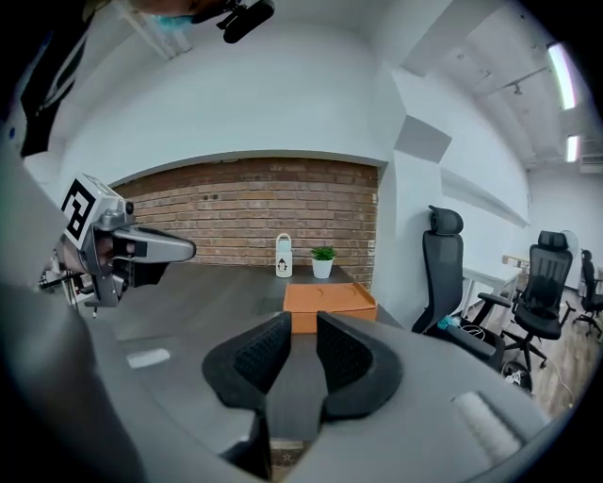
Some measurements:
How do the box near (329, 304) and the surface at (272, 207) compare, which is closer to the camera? the box near (329, 304)
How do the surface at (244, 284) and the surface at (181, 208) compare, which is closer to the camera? the surface at (244, 284)
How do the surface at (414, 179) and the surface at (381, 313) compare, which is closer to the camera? the surface at (381, 313)
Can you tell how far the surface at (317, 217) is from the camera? 0.881 metres
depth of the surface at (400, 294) 0.759 metres
